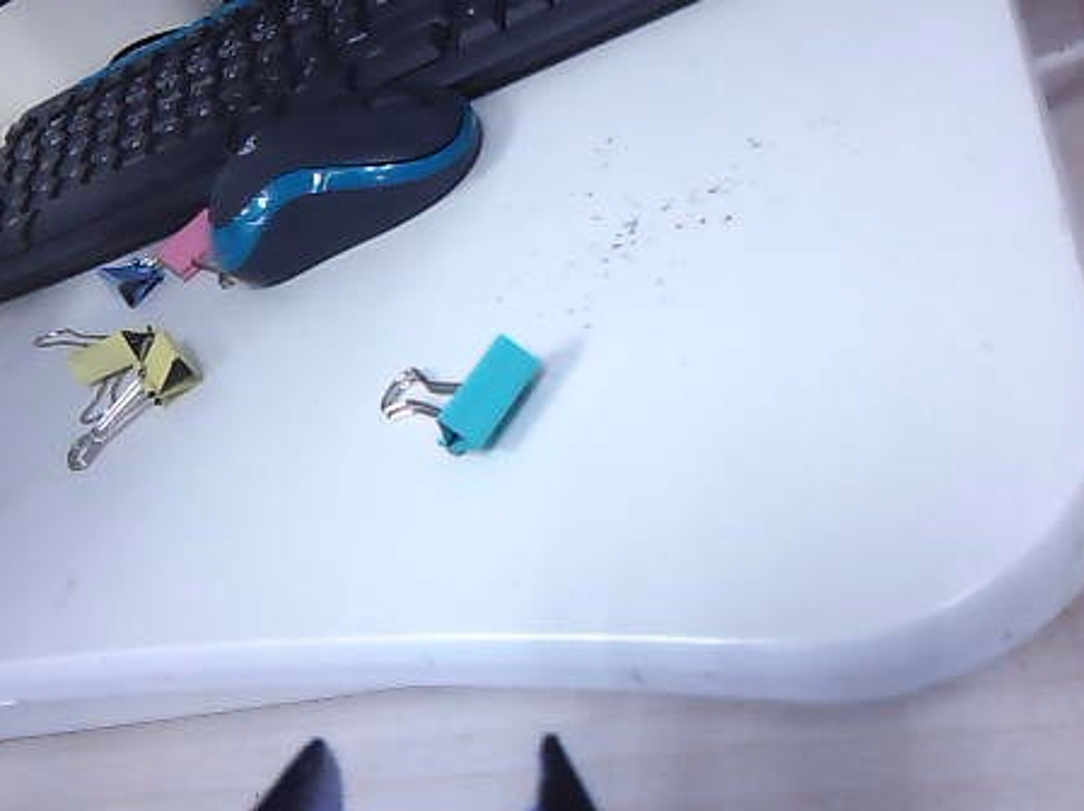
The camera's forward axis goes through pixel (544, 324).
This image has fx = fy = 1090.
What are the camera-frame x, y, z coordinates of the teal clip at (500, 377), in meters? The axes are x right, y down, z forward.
(-0.010, 0.012, 0.247)
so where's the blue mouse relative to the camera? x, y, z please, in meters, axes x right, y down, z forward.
(-0.070, -0.044, 0.339)
